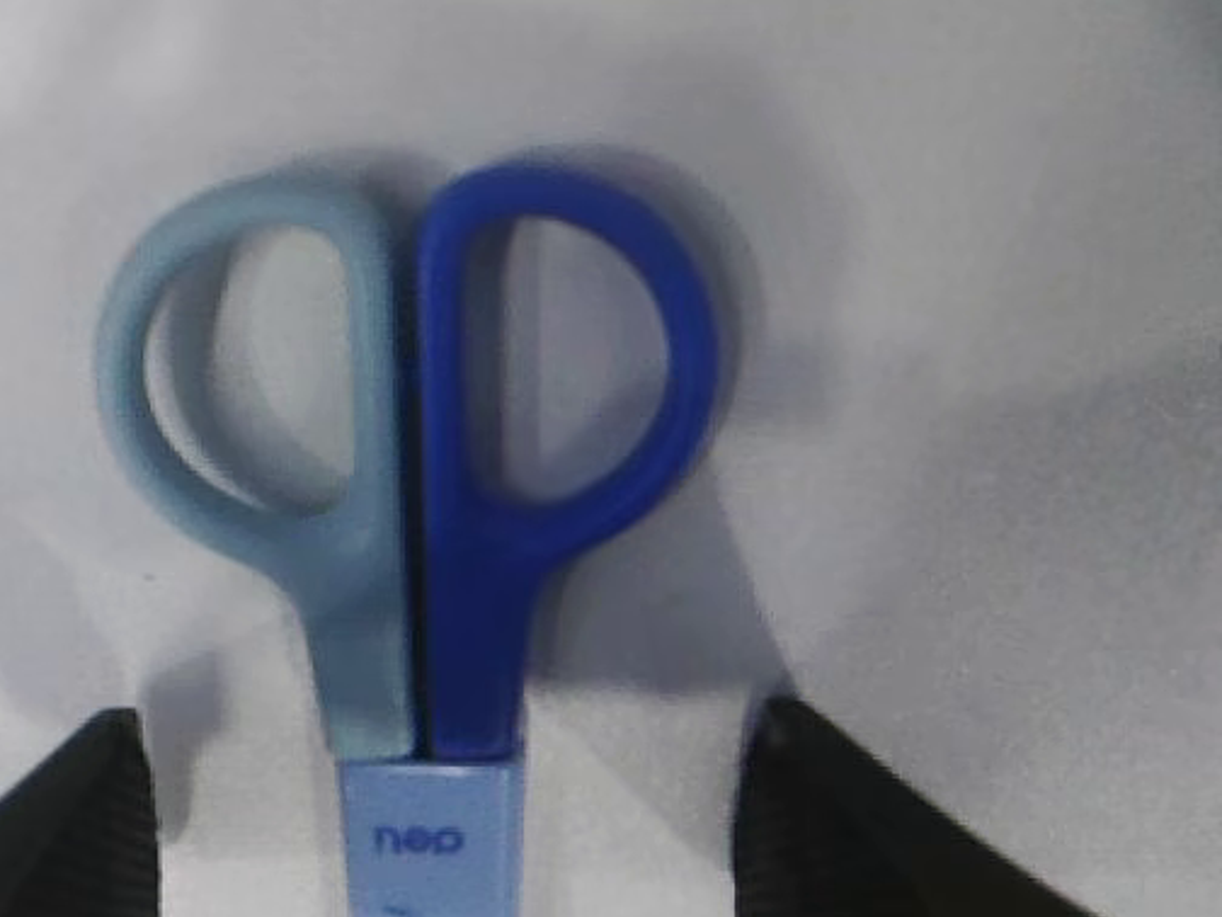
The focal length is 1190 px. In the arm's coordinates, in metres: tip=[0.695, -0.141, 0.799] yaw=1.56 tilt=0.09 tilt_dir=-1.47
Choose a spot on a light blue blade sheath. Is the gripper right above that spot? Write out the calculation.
Light blue blade sheath: pixel (432, 898)
Going straight down, the gripper lands at: (440, 737)
Gap right in the image ≈ 0.000 m
Gap up in the image ≈ -0.013 m
Image right, in the arm's axes = (cos(yaw), sin(yaw)) = (cos(1.56), sin(1.56)) = (0.011, 1.000)
Image up, in the arm's axes = (-sin(yaw), cos(yaw)) = (-1.000, 0.011)
Move = gap right × image right + gap up × image up = 0.000 × (0.011, 1.000) + (-0.013) × (-1.000, 0.011) = (0.013, 0.000) m
New position = tip + move = (0.695, -0.141) + (0.013, 0.000) = (0.708, -0.141) m
Length of the move = √(0.013² + 0.000²) = 0.013 m
Lined up (within 0.02 m)? 0.013 < 0.02, so yes
